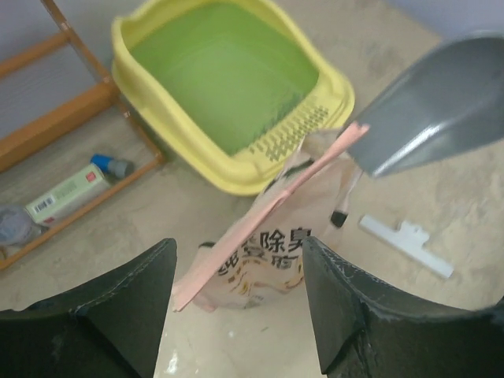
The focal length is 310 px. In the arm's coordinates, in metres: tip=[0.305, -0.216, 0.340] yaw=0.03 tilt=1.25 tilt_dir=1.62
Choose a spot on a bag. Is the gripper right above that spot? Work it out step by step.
Bag: pixel (244, 271)
Where the gripper would land: (253, 292)
Error right in the picture ≈ -0.008 m
Error up in the picture ≈ 0.015 m
Picture right, in the arm's axes = (cos(yaw), sin(yaw)) = (cos(0.03), sin(0.03)) = (1.000, 0.030)
Picture up, in the arm's axes = (-sin(yaw), cos(yaw)) = (-0.030, 1.000)
Move = error right × picture right + error up × picture up = -0.008 × (1.000, 0.030) + 0.015 × (-0.030, 1.000) = (-0.008, 0.015) m
Goal = tip + move = (0.305, -0.216) + (-0.008, 0.015) = (0.297, -0.201) m
Distance to move = √((-0.008)² + 0.015²) = 0.017 m
Lined up (within 0.02 m)? 0.017 < 0.02, so yes
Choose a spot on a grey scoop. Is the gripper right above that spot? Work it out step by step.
Grey scoop: pixel (442, 110)
Where the gripper would land: (253, 292)
Error right in the picture ≈ 0.146 m
Error up in the picture ≈ 0.111 m
Picture right, in the arm's axes = (cos(yaw), sin(yaw)) = (cos(0.03), sin(0.03)) = (1.000, 0.030)
Picture up, in the arm's axes = (-sin(yaw), cos(yaw)) = (-0.030, 1.000)
Move = error right × picture right + error up × picture up = 0.146 × (1.000, 0.030) + 0.111 × (-0.030, 1.000) = (0.143, 0.115) m
Goal = tip + move = (0.305, -0.216) + (0.143, 0.115) = (0.448, -0.101) m
Distance to move = √(0.143² + 0.115²) = 0.184 m
Lined up (within 0.02 m)? 0.184 ≥ 0.02, so no
